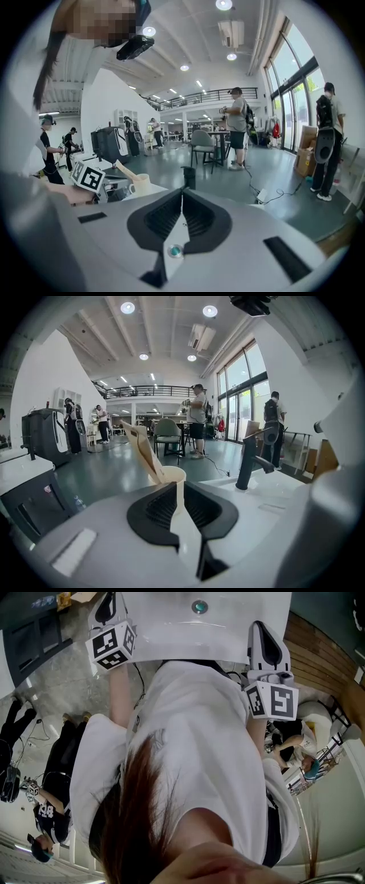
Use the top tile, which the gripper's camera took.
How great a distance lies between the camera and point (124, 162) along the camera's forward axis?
2104mm

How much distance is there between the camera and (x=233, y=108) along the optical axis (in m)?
1.378

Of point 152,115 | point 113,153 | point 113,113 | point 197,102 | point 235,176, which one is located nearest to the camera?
point 235,176

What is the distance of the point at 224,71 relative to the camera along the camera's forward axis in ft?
15.121

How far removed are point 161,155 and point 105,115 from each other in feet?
8.367

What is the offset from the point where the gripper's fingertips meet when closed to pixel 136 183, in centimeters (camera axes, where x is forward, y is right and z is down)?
(25.4, -21.7, 12.1)

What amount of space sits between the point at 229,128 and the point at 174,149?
8.946 feet

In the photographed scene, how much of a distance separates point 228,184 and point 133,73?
8.652 m

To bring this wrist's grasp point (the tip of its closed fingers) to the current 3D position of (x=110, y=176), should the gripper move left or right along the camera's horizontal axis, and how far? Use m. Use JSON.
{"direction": "left", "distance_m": 0.276}

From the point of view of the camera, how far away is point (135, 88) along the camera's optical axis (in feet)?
21.843

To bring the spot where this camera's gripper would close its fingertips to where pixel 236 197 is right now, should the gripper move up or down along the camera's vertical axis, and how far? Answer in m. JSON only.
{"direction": "down", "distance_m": 0.572}

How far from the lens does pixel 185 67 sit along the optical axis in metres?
4.210

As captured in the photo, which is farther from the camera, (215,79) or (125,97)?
(215,79)

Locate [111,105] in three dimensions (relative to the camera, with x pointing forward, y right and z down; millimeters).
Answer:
(2541, -2746, -1576)

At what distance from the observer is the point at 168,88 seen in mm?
6889

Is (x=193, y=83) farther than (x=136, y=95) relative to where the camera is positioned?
Yes

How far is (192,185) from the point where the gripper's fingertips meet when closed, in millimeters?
200

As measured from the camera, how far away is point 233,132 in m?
1.557

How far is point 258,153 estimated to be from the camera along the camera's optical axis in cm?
256.5

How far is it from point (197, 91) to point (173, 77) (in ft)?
8.507

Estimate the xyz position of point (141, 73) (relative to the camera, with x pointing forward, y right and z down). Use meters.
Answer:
(5.192, -3.400, -5.881)

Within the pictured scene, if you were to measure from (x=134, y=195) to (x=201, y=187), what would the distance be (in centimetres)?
98.1

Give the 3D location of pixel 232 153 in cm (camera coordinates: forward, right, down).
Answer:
(281.5, 172.7, 22.3)

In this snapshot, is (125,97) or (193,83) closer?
(125,97)

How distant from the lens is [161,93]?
310.16 inches

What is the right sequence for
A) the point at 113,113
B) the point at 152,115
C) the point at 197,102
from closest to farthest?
the point at 113,113 → the point at 152,115 → the point at 197,102

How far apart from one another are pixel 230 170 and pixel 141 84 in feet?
30.348
